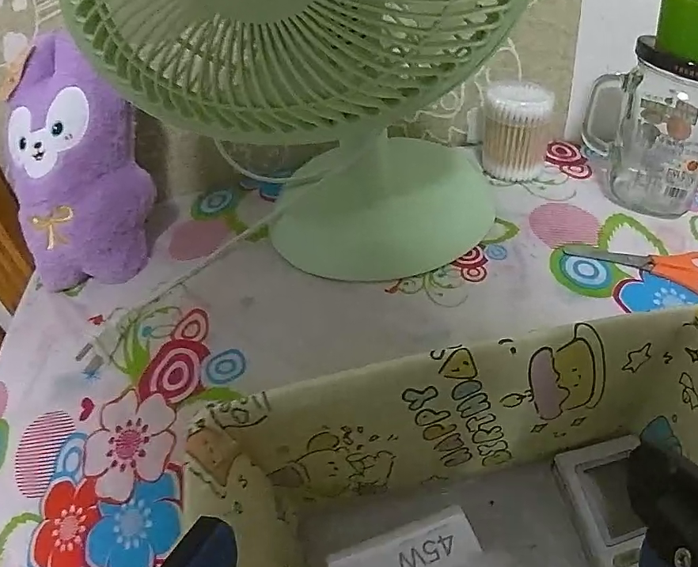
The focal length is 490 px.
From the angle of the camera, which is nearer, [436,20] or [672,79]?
[436,20]

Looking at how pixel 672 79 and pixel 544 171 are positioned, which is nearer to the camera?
pixel 672 79

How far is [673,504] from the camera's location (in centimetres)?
6.7

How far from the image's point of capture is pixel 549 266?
0.310 m

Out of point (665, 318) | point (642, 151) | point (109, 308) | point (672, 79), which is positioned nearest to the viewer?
point (665, 318)

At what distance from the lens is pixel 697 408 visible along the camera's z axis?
0.149 m

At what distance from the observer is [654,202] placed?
328 mm

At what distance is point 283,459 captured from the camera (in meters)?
0.165

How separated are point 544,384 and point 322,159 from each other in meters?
0.288

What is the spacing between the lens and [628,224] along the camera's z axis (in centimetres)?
33.5

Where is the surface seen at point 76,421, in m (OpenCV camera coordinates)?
(-0.187, 0.080, 0.281)

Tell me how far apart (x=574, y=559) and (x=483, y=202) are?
0.262 meters

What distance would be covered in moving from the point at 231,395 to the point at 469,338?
0.143 meters

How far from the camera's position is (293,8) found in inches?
6.61

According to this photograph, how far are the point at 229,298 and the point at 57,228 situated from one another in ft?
0.527

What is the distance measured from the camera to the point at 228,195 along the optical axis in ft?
1.428

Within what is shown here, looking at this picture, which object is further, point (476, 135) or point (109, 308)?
point (476, 135)

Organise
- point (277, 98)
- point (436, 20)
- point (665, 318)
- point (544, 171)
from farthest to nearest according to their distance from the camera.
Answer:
point (544, 171) > point (277, 98) > point (436, 20) > point (665, 318)

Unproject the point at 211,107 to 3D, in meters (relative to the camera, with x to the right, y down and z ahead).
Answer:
(-0.068, -0.087, 0.220)

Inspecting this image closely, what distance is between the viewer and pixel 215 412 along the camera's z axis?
0.480 ft

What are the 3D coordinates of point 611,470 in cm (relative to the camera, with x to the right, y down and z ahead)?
(11.3, 7.8, 17.6)

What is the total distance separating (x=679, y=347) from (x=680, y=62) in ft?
0.751

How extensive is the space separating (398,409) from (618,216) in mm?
289
